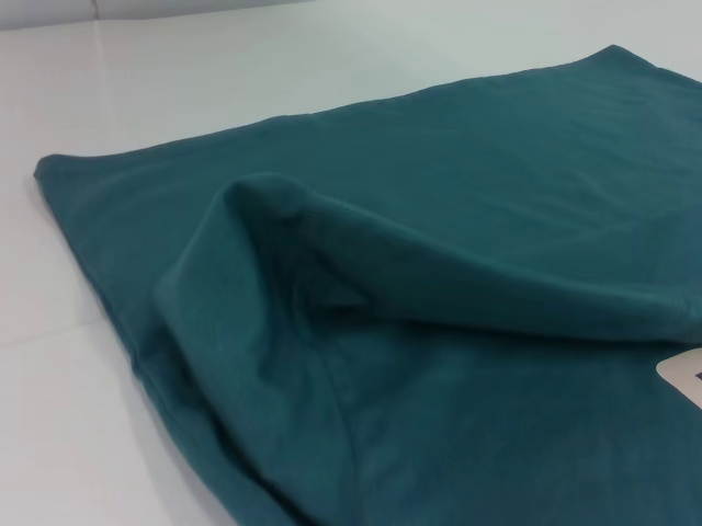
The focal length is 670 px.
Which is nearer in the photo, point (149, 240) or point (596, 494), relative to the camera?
point (596, 494)

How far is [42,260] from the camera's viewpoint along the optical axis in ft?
1.21

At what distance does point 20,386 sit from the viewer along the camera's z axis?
0.938 feet

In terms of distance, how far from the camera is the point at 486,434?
0.844 ft

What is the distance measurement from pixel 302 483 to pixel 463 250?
17.7cm

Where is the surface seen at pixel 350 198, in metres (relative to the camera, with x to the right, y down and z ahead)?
(0.004, -0.043, 0.420)

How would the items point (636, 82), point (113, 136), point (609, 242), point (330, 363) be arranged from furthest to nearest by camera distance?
point (636, 82) > point (113, 136) > point (609, 242) > point (330, 363)

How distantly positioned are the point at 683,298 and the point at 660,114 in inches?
10.21

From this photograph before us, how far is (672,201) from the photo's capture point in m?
0.41

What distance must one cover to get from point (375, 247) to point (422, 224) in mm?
121

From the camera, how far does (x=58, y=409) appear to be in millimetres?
274

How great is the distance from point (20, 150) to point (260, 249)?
0.948 feet

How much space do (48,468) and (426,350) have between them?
6.21 inches

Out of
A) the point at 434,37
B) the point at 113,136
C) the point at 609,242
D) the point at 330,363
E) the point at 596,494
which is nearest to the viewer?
the point at 596,494

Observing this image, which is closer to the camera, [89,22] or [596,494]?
[596,494]

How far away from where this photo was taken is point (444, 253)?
0.904ft

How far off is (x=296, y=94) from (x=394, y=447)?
1.318ft

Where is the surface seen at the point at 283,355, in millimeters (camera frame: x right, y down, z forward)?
(-26, 38, 289)

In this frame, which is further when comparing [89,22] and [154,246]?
[89,22]

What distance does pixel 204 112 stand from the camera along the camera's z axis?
548mm

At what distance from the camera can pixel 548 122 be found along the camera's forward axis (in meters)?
0.52

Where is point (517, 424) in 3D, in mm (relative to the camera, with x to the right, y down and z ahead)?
(67, 61, 261)

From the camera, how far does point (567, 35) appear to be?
2.383 feet
